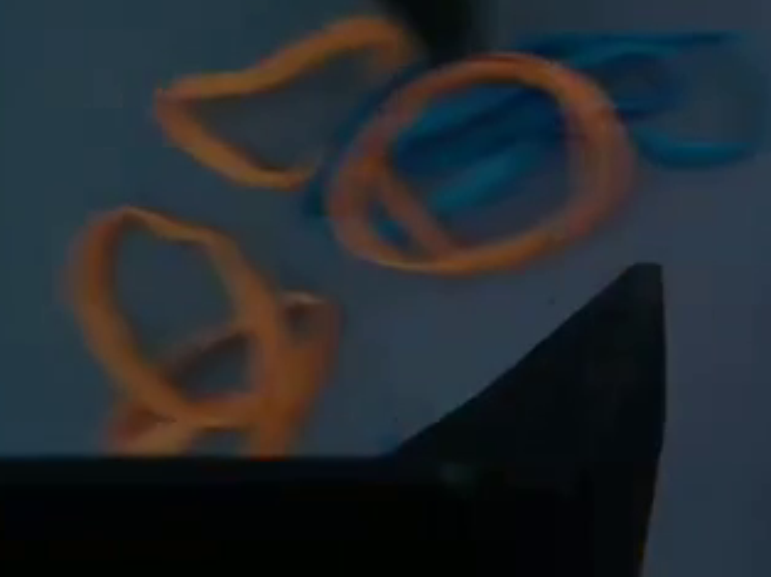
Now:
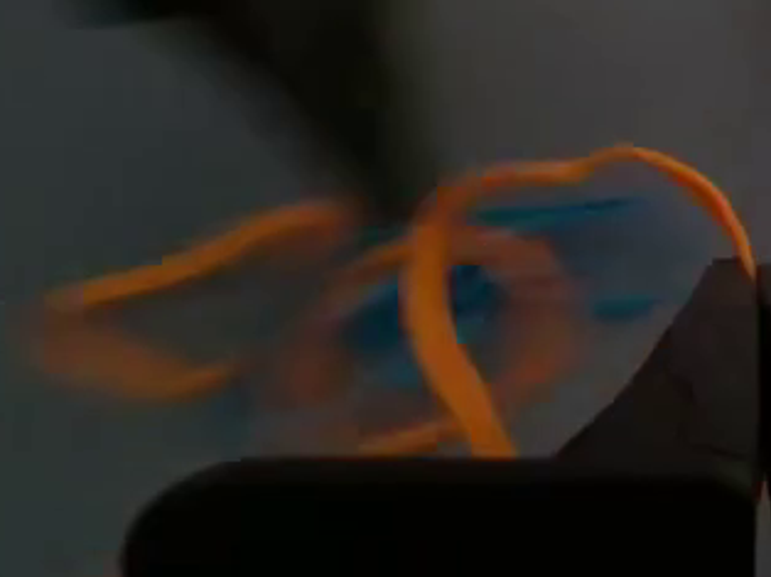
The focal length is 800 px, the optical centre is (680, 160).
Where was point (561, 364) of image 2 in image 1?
[611, 210]
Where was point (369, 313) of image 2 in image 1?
[424, 134]
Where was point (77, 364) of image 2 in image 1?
[175, 154]
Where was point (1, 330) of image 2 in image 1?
[120, 116]
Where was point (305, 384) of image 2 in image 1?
[360, 198]
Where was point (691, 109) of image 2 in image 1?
out of view
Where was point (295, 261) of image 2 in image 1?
[365, 74]
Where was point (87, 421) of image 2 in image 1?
[180, 206]
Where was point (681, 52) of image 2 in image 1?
out of view
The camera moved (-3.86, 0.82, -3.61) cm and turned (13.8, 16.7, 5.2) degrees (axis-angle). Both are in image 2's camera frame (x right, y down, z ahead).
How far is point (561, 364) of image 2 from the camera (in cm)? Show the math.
Match in image 1: (611, 210)
Lens distortion: small
Corrected for the turn = (611, 210) rotated by (-13.8, -16.7, -5.2) degrees = (367, 441)
Shift in x = 367 - 561 = -194 px
Pixels from centre = 367 - 680 = -313 px
Depth = (focal length · move right - pixels from centre · move ahead) / shift = (800 · (-3.86) - (-313) · (-3.61)) / (-194) = (-3088 - 1129.93) / (-194) = -4217.93 / (-194) = 21.7 cm
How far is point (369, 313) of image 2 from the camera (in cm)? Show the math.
Match in image 1: (424, 134)
Lens distortion: small
Corrected for the turn = (424, 134) rotated by (-13.8, -16.7, -5.2) degrees = (127, 382)
Shift in x = 127 - 369 = -242 px
Pixels from centre = 127 - 680 = -553 px
Depth = (focal length · move right - pixels from centre · move ahead) / shift = (800 · (-3.86) - (-553) · (-3.61)) / (-242) = (-3088 - 1996.33) / (-242) = -5084.33 / (-242) = 21.0 cm
